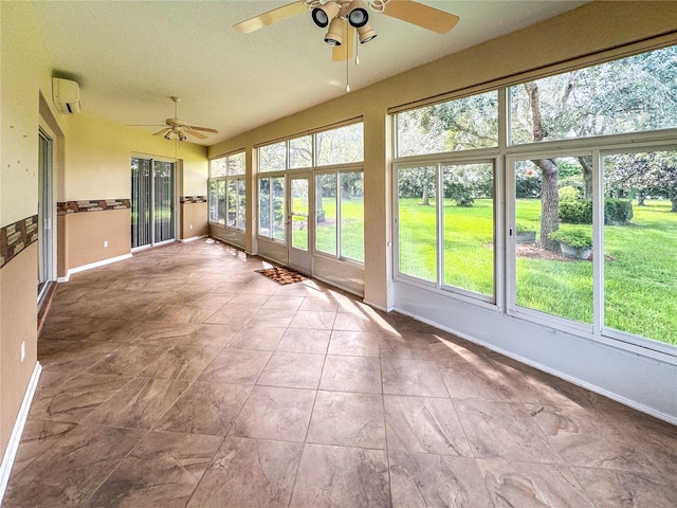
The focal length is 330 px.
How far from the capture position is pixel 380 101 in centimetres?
406

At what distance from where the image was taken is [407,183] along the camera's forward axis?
13.1ft

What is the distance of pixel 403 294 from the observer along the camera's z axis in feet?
13.5

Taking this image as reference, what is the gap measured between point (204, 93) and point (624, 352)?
562 centimetres

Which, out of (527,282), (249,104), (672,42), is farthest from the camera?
(249,104)

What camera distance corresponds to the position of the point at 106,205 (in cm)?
675

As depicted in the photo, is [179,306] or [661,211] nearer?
[661,211]

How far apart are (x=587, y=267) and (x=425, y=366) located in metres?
1.51

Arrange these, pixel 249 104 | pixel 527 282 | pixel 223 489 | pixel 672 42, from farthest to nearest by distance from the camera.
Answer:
1. pixel 249 104
2. pixel 527 282
3. pixel 672 42
4. pixel 223 489

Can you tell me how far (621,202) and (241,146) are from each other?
733 centimetres

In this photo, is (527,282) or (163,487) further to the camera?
(527,282)

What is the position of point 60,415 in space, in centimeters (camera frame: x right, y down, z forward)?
(-181, 105, 215)

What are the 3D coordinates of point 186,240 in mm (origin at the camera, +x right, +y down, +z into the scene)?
(-4435, -386, 9617)

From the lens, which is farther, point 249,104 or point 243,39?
point 249,104

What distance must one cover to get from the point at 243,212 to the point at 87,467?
7.30 m

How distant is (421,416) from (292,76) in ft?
12.9

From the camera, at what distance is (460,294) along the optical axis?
3477mm

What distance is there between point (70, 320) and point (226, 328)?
6.13 ft

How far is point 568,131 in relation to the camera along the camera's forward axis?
260 cm

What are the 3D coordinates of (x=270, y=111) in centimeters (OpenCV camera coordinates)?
(-120, -250, 578)

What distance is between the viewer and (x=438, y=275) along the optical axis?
12.2ft

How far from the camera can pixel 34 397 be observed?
91.7 inches

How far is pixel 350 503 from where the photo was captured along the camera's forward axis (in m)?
1.55
